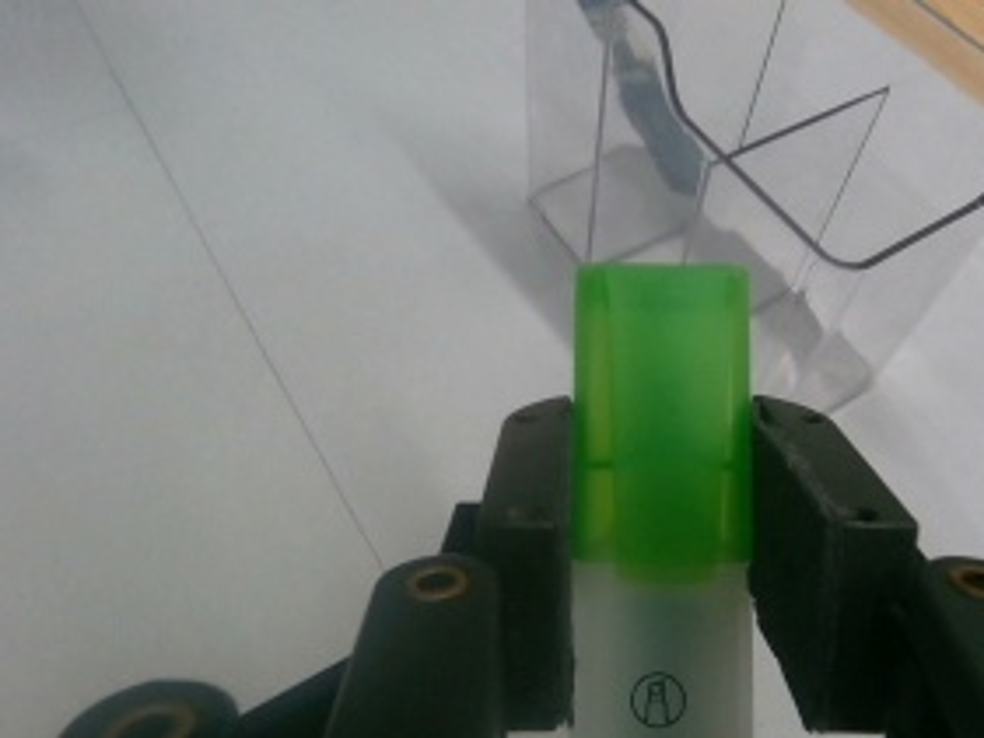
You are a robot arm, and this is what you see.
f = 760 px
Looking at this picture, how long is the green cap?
I'd put the green cap at 0.037m.
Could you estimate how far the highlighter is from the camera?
Looks like 0.087m.
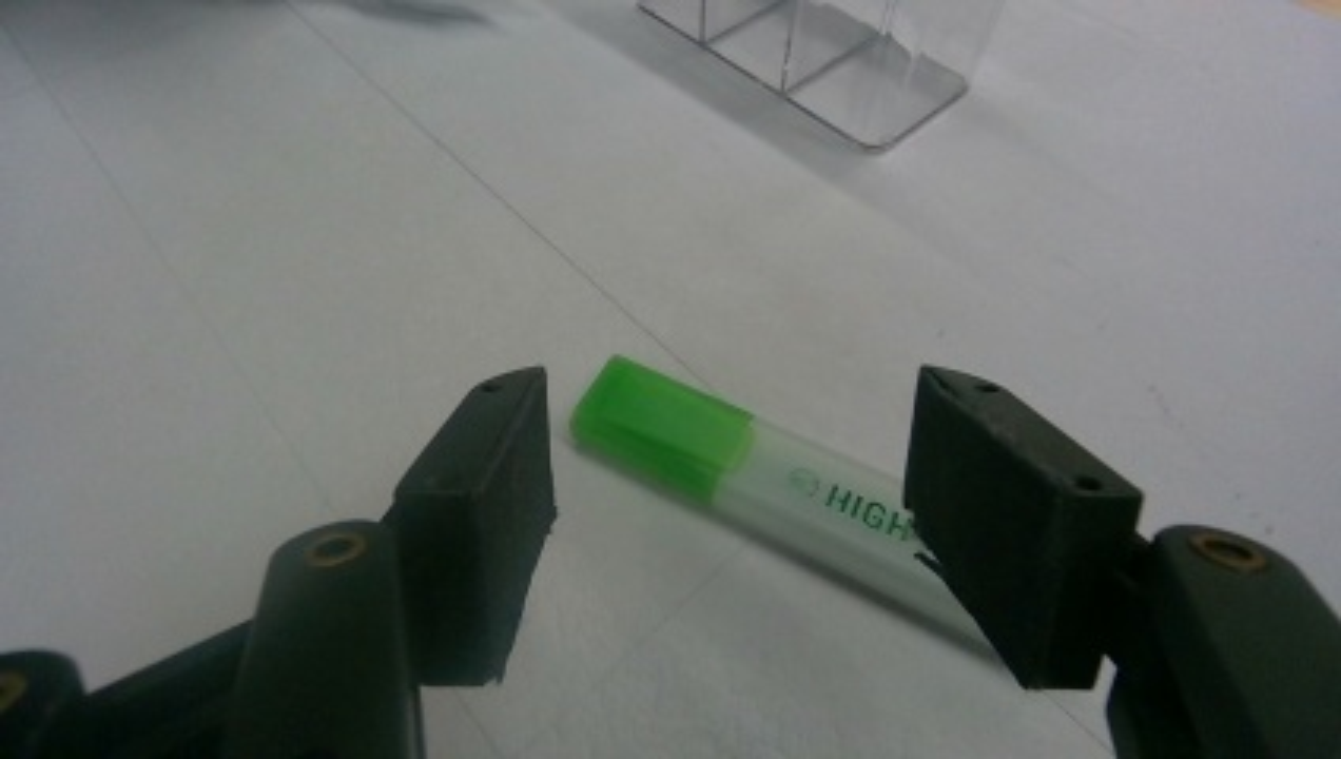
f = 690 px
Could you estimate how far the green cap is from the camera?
Looks like 0.163m.
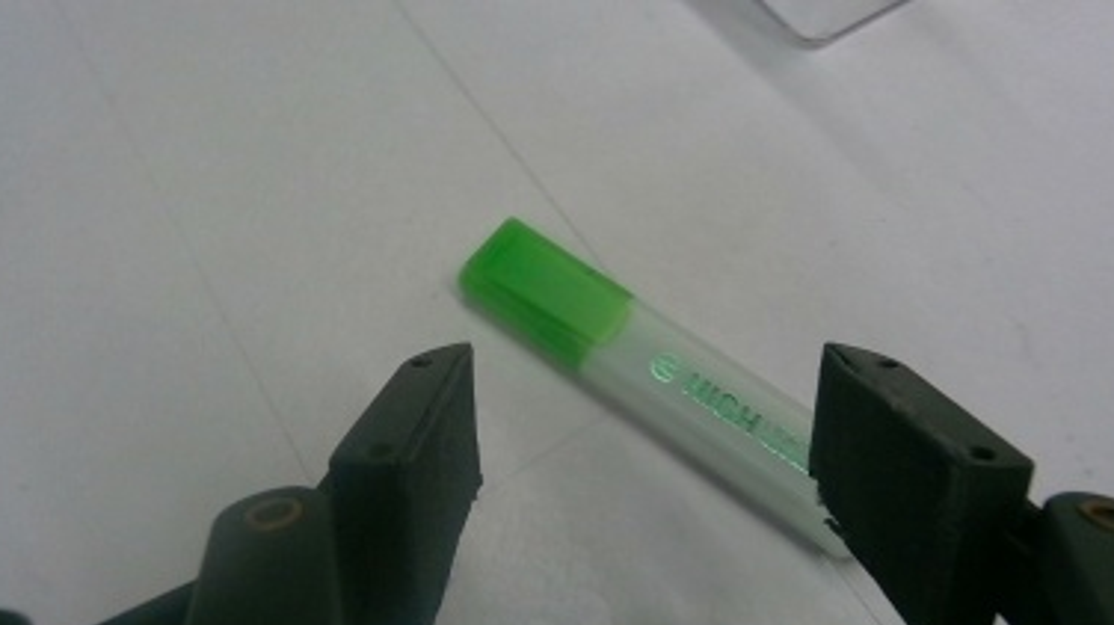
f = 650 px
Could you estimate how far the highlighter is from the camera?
Looks like 0.151m.
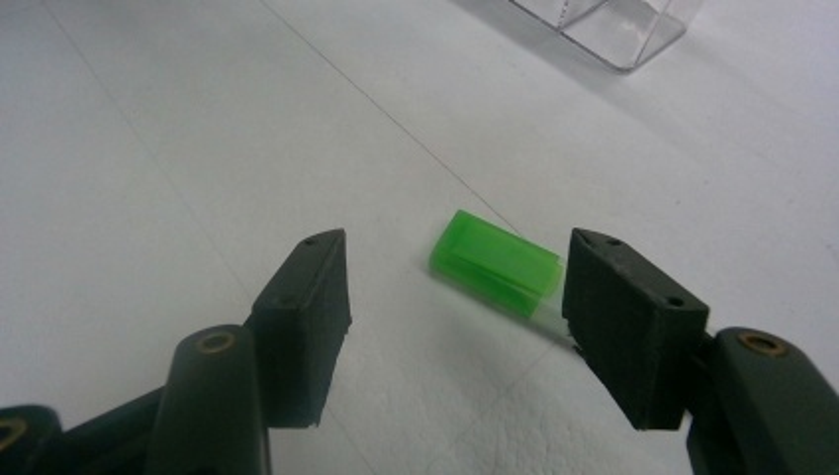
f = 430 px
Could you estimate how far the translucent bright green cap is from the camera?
Looks like 0.145m.
